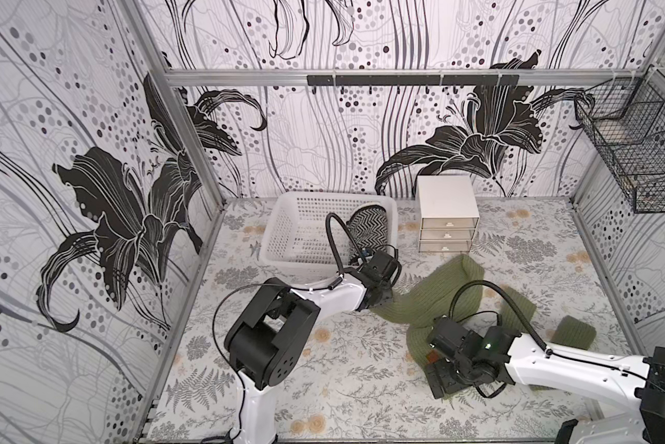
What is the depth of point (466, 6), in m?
0.832
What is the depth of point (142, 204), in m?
0.883
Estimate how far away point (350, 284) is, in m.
0.681
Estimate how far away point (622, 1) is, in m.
0.826
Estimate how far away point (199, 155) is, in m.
1.104
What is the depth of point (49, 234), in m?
0.634
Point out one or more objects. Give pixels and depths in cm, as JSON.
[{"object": "white small drawer box", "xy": [448, 208], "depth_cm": 102.0}]
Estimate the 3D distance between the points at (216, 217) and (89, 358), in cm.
60.4
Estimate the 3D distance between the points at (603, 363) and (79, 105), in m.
0.951
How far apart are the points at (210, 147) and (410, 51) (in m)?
0.633
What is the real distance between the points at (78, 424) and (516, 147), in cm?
122.6
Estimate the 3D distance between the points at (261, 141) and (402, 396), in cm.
79.1
